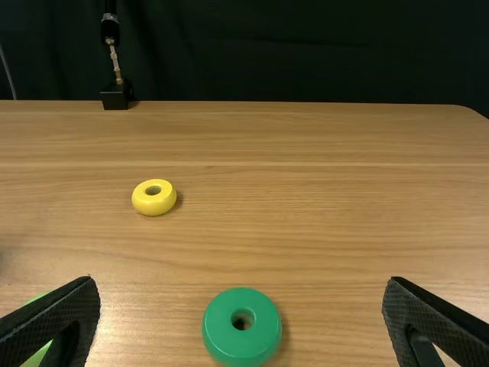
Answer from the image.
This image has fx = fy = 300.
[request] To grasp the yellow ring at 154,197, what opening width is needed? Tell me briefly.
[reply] Best guess: 4.8 cm.
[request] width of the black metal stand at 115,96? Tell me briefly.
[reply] The black metal stand at 115,96: about 6.5 cm.
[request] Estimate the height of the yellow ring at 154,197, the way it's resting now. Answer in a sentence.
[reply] It's 2.1 cm tall.
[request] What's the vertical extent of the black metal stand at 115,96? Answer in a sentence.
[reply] It's 3.4 cm tall.
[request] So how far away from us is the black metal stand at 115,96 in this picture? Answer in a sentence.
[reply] It's 55.0 cm away.
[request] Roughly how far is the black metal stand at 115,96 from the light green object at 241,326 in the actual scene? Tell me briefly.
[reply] About 48.5 cm.
